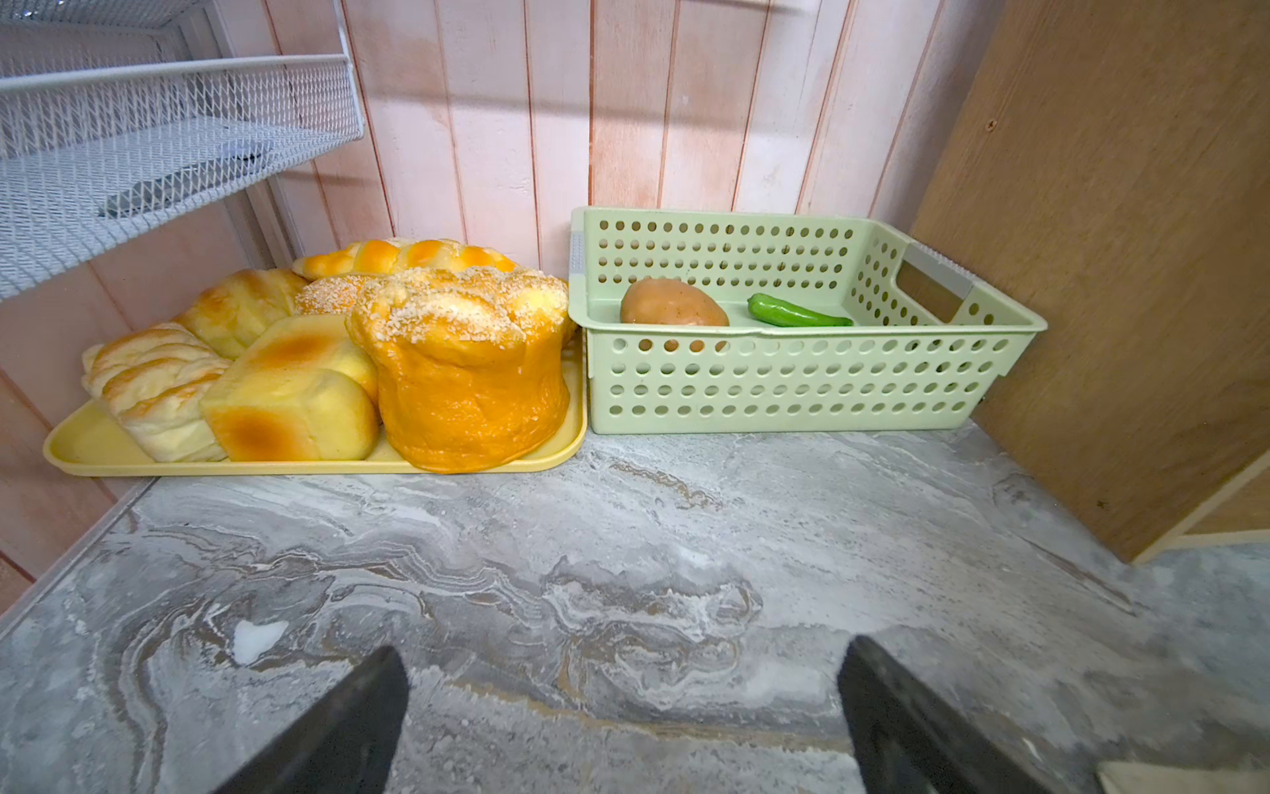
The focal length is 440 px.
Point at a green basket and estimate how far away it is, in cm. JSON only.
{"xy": [906, 370], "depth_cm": 28.1}
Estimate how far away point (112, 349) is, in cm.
25.9
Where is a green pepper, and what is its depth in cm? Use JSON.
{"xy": [778, 312], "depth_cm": 41.1}
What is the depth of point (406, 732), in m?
0.170
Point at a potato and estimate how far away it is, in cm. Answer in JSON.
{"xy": [663, 302], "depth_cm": 34.2}
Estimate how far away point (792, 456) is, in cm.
29.5
